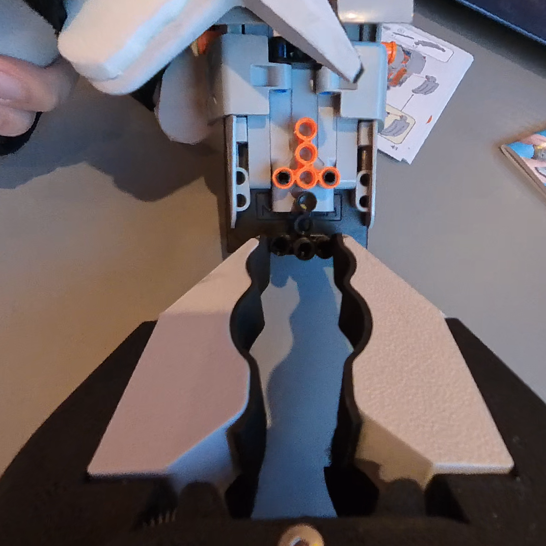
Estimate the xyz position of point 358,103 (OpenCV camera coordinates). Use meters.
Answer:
(0.030, -0.057, 0.132)

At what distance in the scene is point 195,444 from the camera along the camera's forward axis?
6.8 cm

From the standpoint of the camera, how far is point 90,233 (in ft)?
0.606

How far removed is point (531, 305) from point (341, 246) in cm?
12.4

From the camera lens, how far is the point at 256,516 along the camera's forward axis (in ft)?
0.452

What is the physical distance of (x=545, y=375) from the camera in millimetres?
167

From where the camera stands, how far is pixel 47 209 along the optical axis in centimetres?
18.9

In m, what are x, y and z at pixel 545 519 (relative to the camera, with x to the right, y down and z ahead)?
(0.039, 0.035, 0.053)

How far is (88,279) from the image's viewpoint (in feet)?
0.571

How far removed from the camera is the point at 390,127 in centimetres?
22.9

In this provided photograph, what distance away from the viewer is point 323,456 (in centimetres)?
14.7

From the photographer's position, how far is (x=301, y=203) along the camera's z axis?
0.140m

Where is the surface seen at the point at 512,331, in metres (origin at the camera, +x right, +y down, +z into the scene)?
(0.113, 0.027, 0.175)
